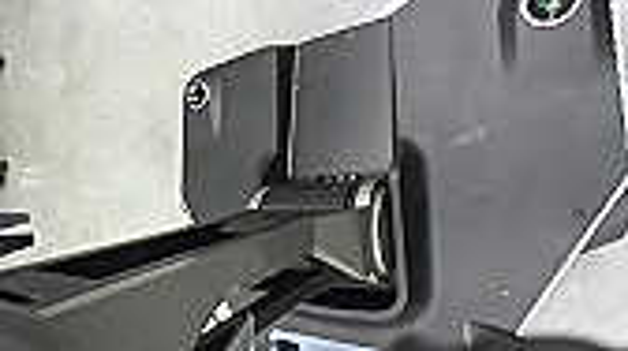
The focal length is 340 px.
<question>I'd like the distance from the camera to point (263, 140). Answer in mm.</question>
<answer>546 millimeters</answer>
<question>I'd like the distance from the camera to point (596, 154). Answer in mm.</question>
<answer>339 millimeters</answer>
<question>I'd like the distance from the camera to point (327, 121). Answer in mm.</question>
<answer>528 millimeters</answer>
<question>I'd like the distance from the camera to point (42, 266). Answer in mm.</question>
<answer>199 millimeters</answer>
